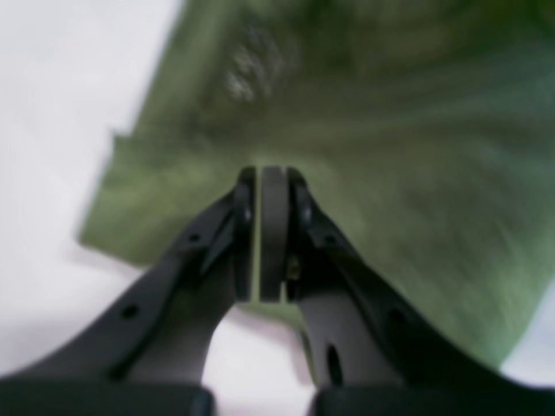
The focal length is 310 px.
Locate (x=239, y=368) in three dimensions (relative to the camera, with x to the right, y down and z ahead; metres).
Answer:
(-0.021, 0.088, 0.169)

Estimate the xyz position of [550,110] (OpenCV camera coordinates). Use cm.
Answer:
(12.2, -4.4, 14.4)

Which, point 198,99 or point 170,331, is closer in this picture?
point 170,331

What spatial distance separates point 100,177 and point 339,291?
0.164m

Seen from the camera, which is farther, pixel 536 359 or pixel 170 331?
pixel 536 359

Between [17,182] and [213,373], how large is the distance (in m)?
0.170

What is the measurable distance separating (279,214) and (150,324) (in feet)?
0.159

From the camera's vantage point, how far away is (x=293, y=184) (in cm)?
10.1

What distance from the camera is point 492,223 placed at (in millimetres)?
143

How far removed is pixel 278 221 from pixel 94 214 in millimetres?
139

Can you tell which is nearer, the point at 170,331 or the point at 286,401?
the point at 170,331

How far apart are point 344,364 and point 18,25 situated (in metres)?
0.263

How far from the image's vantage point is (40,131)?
0.617 feet

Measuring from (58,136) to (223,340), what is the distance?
157mm

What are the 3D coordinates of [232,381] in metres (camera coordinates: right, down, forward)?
(-0.025, 0.095, 0.170)

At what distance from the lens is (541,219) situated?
14.7cm

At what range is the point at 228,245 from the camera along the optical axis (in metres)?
0.088

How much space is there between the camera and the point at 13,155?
19.2 cm

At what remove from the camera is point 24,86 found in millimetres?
190

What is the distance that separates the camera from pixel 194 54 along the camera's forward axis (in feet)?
0.555

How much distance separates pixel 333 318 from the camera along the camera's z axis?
0.076 metres
